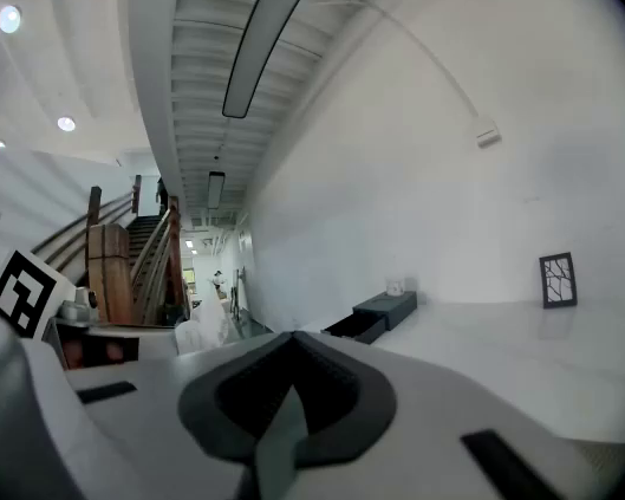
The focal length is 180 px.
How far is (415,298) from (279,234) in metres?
1.465

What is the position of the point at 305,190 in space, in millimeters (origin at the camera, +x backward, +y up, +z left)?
(-1378, 471, 51)

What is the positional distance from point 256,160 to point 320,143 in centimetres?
141.3

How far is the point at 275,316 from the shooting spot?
7.195 ft

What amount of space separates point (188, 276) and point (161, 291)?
2.116 metres

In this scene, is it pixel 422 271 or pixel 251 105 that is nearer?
pixel 422 271

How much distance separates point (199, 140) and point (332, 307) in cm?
219.6

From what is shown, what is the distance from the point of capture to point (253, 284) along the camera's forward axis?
2.911 metres

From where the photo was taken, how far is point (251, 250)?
2.831m

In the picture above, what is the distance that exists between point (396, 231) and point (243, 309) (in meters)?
3.642

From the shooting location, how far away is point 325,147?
111.2 cm

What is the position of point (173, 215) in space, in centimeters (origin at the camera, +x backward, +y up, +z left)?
(-213.7, 49.4, 204.0)

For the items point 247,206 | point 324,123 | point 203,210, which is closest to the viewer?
point 324,123

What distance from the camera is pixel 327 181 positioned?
3.758 ft

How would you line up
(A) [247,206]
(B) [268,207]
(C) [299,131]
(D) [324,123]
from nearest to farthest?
(D) [324,123] → (C) [299,131] → (B) [268,207] → (A) [247,206]

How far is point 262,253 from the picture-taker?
2.364m

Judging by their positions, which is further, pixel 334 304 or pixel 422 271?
pixel 334 304

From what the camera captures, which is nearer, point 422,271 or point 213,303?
point 213,303

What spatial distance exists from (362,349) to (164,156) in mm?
2357

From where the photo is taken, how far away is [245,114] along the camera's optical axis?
3.611 feet

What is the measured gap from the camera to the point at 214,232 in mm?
3612

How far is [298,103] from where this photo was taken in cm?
129.9

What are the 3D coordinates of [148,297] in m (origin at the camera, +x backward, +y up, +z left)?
(-1.053, -0.395, 1.280)
